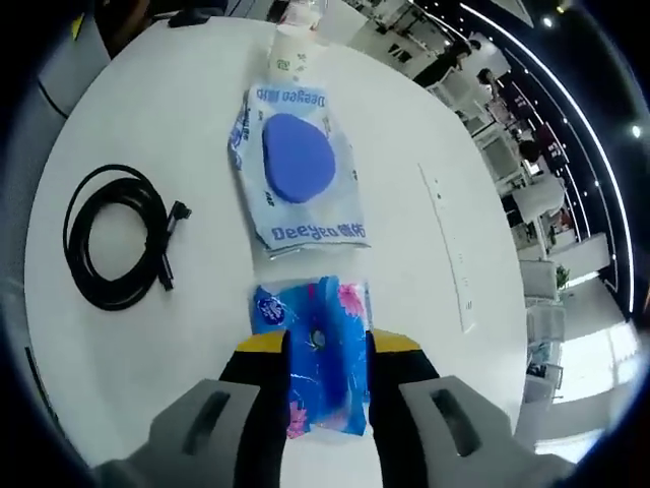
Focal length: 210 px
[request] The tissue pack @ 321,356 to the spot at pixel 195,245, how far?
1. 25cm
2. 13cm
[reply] 2.
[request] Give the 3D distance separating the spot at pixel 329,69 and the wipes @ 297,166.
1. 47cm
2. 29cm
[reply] 2.
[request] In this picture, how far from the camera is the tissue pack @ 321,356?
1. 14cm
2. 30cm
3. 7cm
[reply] 1.
